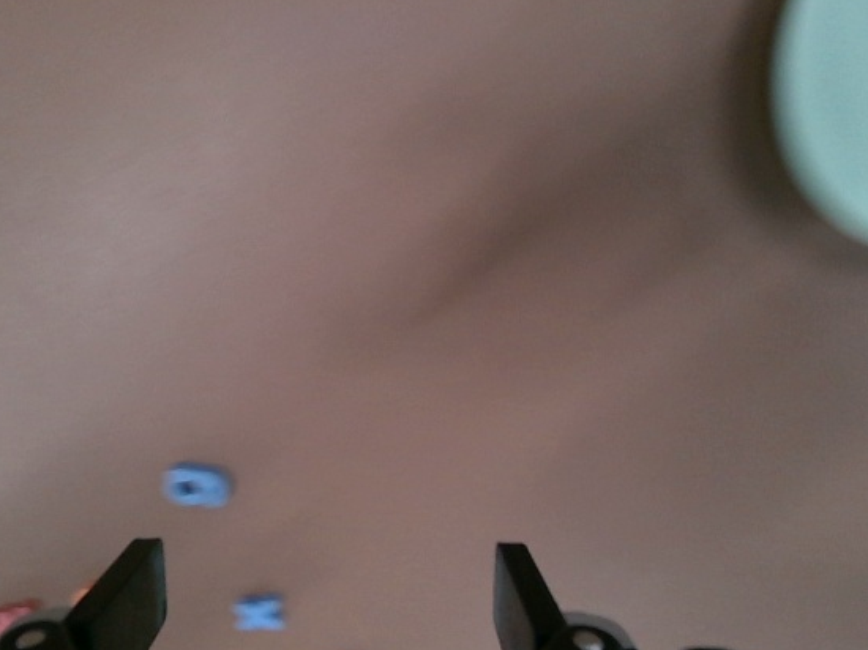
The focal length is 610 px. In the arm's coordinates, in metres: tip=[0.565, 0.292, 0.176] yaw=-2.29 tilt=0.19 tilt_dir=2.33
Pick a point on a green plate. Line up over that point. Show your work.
Green plate: pixel (837, 100)
Where the gripper would land: (357, 347)
Offset right in the image ~ 0.230 m
Offset up in the image ~ 0.126 m
Image right, in the arm's axes = (cos(yaw), sin(yaw)) = (cos(-2.29), sin(-2.29)) = (-0.659, -0.752)
Image up, in the arm's axes = (-sin(yaw), cos(yaw)) = (0.752, -0.659)
Move = offset right * image right + offset up * image up = 0.230 * (-0.659, -0.752) + 0.126 * (0.752, -0.659) = (-0.057, -0.256) m
Target = tip + move = (0.565, 0.292) + (-0.057, -0.256) = (0.508, 0.036) m
Distance to move = sqrt((-0.057)**2 + (-0.256)**2) = 0.262 m
Already lined up (within 0.02 m)? 0.262 >= 0.02, so no
